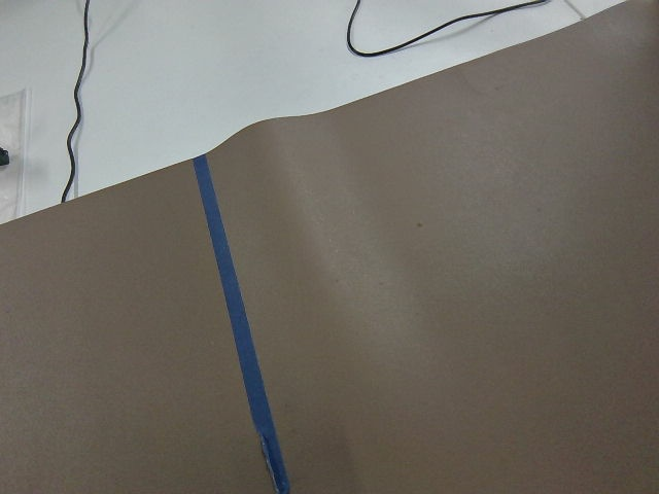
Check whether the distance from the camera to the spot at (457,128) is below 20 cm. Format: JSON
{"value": false}
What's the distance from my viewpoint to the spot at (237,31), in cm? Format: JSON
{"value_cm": 58.7}
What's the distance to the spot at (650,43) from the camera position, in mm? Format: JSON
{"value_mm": 339}
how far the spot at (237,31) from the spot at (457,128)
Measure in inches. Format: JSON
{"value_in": 14.8}
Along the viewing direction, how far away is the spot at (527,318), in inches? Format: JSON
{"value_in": 10.1}
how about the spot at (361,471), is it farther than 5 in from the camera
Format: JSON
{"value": true}
